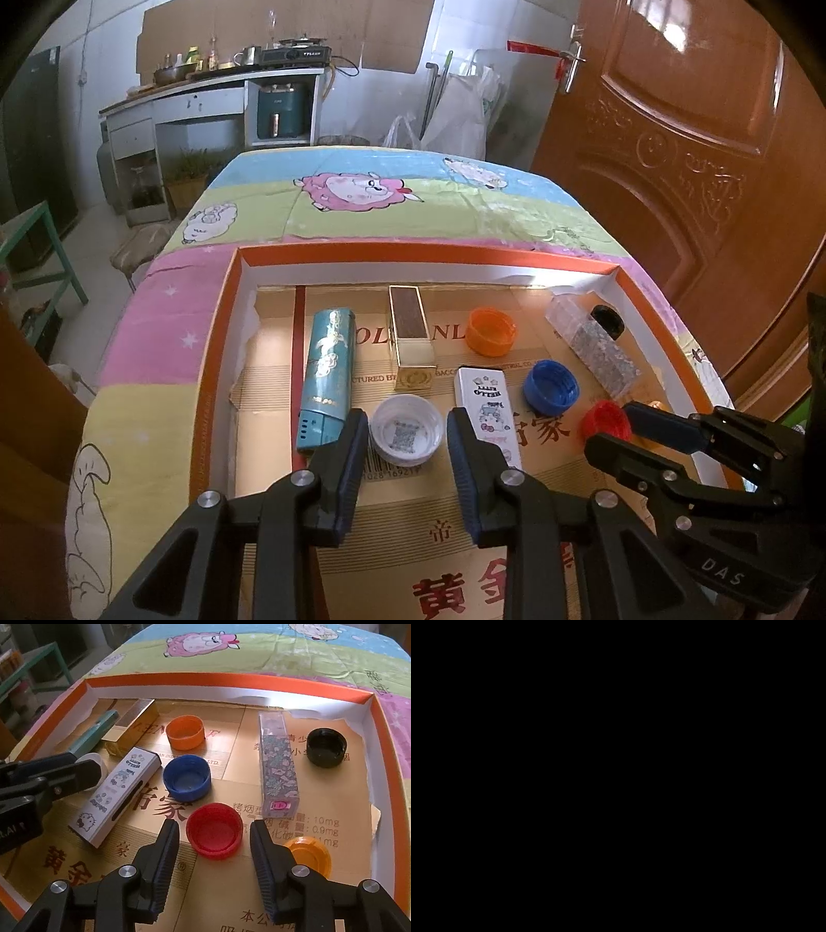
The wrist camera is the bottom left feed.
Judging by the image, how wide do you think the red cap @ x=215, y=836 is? 1.2 inches
